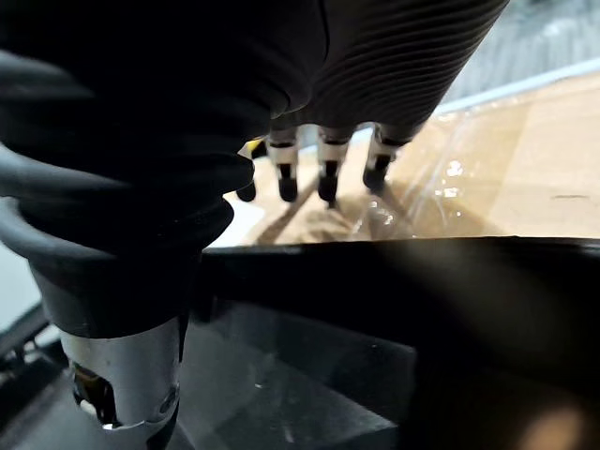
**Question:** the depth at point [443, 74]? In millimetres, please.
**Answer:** About 66 millimetres from the camera.

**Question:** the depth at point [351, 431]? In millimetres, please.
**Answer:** About 104 millimetres from the camera.

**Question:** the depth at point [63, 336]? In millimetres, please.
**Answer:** About 62 millimetres from the camera.

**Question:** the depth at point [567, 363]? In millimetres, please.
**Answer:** About 78 millimetres from the camera.

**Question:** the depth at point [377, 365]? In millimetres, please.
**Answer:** About 113 millimetres from the camera.

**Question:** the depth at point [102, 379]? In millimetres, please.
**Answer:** About 65 millimetres from the camera.

